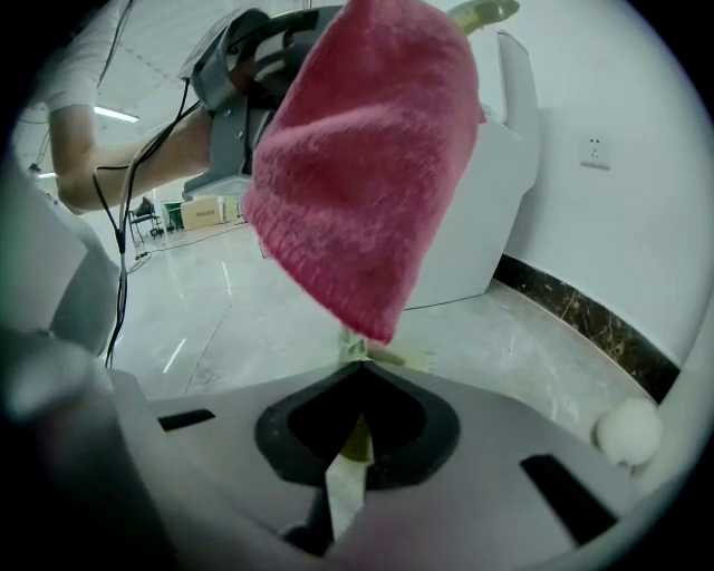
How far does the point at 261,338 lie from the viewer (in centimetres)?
26.7

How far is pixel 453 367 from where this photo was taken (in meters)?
0.23

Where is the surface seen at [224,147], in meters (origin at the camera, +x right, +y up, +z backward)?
(-0.078, 0.077, -0.065)

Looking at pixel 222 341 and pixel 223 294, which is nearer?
pixel 222 341

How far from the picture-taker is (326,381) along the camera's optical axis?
0.08m

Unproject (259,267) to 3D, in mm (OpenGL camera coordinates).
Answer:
(-361, 50, -550)

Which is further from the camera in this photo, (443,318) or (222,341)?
(443,318)

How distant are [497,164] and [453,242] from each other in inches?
7.13

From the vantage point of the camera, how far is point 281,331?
0.29m

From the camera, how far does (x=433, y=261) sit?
318 millimetres

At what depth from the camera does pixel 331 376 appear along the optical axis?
8.9cm

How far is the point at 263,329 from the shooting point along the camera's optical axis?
28.7 centimetres

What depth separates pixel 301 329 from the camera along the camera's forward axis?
0.30 m

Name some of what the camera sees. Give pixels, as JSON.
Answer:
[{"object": "cloth", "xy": [363, 167]}]

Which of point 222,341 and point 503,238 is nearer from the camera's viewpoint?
point 222,341

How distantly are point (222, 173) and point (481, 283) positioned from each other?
0.53 meters

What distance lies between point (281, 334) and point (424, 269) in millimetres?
299

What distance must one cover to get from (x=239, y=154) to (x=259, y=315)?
327 millimetres
